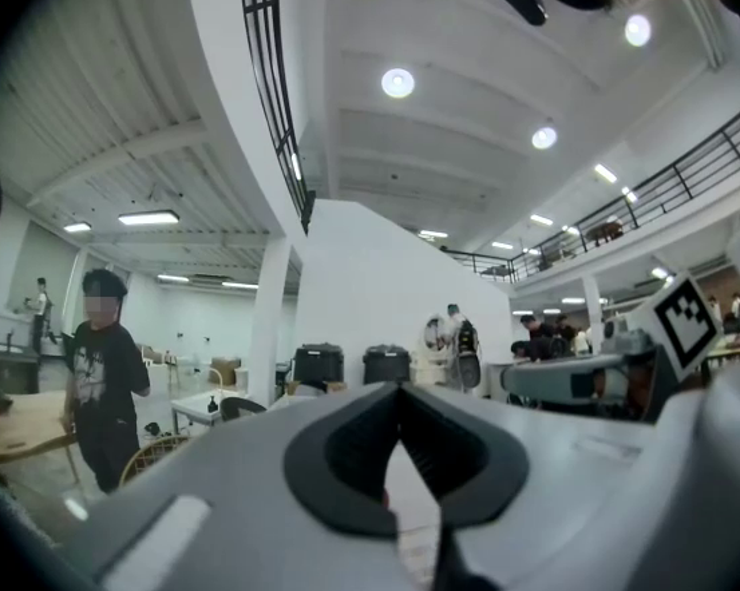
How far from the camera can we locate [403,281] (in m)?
3.383

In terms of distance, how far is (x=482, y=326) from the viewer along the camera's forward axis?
11.180 feet

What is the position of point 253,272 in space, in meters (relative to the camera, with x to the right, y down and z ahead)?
(-2.782, -0.530, 4.524)

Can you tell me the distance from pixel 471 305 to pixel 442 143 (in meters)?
4.374

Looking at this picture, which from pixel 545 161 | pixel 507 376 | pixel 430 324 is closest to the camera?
pixel 507 376

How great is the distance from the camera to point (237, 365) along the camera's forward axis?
187.68 inches

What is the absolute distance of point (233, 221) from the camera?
2419 mm

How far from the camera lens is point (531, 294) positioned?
520.7cm

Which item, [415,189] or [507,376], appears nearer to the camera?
[507,376]

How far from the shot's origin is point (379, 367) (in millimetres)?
2319

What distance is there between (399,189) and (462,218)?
2.987 m

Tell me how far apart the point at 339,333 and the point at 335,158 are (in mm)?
4520

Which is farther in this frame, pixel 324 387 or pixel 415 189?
pixel 415 189

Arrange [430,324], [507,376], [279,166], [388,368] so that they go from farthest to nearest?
[430,324], [388,368], [279,166], [507,376]

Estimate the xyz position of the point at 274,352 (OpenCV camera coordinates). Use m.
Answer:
(-1.097, 0.656, 2.218)

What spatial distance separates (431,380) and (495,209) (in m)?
6.867

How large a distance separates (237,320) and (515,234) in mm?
10899

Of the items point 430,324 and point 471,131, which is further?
point 471,131

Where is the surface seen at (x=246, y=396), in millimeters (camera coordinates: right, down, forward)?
(-1283, 1042, 1846)

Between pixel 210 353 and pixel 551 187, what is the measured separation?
10.865 m

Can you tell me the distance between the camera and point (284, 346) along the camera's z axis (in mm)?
5244

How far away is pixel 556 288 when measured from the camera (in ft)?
14.405

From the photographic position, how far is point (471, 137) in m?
3.963
